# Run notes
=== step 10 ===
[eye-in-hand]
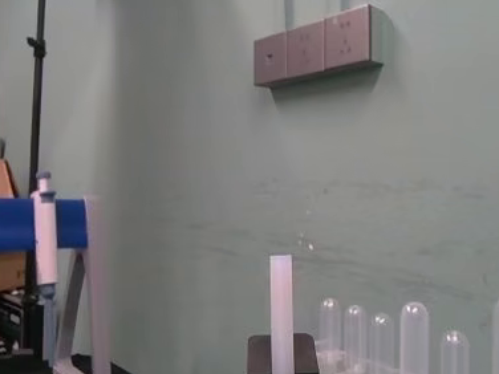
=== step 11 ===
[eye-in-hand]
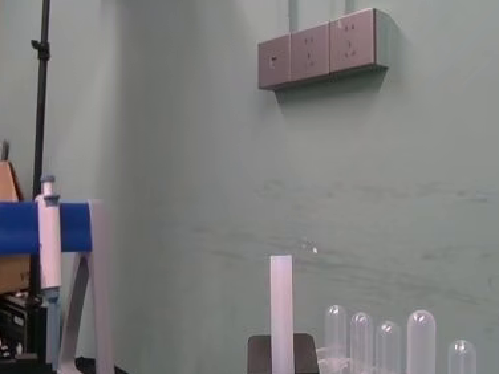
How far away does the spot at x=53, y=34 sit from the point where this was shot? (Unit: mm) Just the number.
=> 1907
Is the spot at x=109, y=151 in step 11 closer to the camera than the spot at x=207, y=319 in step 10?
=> no
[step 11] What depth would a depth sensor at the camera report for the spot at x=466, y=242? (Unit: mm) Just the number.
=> 692
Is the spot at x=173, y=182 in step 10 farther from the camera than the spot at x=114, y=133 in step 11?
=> no
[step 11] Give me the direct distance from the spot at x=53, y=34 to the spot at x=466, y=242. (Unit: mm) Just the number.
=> 1704
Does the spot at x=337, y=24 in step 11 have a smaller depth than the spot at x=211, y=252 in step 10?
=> yes
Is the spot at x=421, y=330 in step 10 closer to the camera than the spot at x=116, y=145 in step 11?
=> yes
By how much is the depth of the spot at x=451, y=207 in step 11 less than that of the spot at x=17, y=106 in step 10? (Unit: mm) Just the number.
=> 1452
